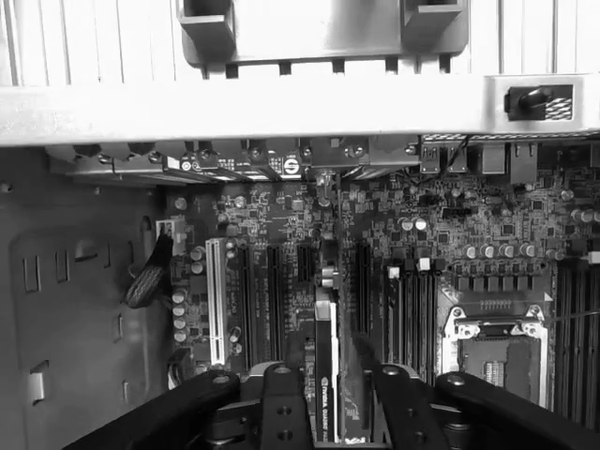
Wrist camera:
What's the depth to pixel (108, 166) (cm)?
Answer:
The distance between the lens and pixel (108, 166) is 14.7 cm.
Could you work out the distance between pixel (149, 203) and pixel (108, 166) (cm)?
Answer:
The actual distance between pixel (149, 203) and pixel (108, 166) is close to 10.3 cm.
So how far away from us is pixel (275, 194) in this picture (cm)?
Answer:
Measured from the camera, pixel (275, 194) is 25.7 cm away.
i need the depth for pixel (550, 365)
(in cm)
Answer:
Measured from the camera, pixel (550, 365) is 26.4 cm away.
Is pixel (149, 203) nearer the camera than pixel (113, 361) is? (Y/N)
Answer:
N
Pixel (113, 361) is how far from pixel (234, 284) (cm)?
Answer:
The actual distance between pixel (234, 284) and pixel (113, 361) is close to 8.9 cm.
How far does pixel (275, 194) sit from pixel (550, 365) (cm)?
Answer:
The Euclidean distance from pixel (550, 365) to pixel (275, 194) measures 23.3 cm.
